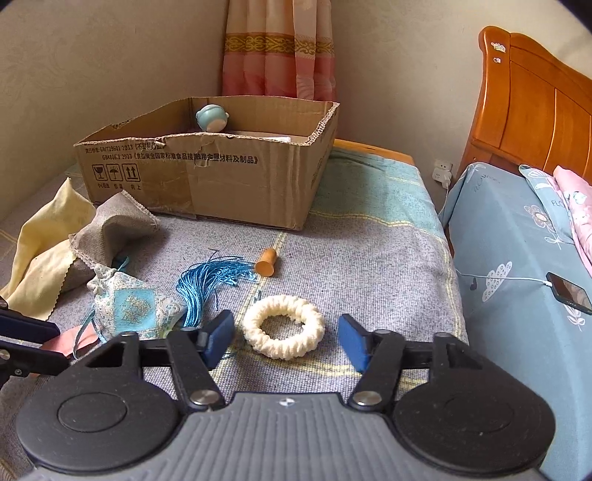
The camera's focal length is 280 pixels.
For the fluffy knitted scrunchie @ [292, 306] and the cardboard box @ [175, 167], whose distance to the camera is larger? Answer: The cardboard box lies farther out.
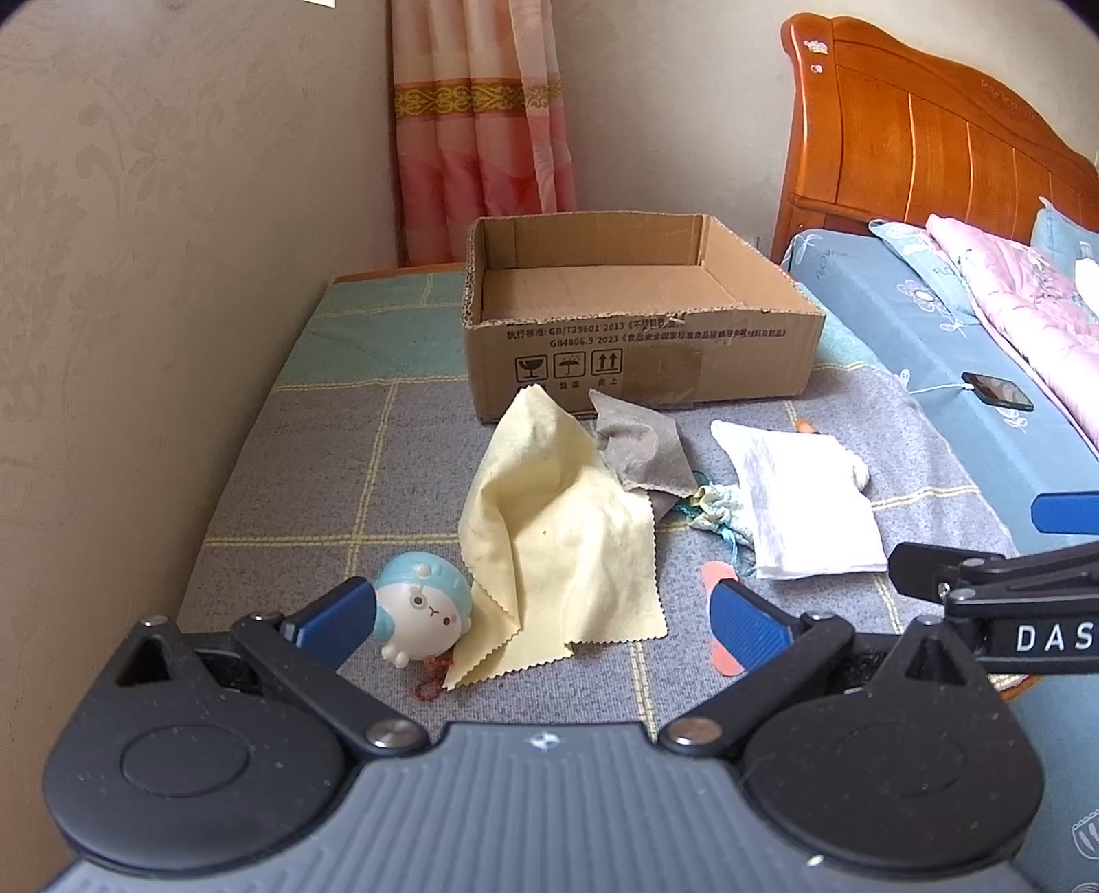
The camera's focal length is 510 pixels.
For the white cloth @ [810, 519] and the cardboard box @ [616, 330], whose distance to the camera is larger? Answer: The cardboard box lies farther out.
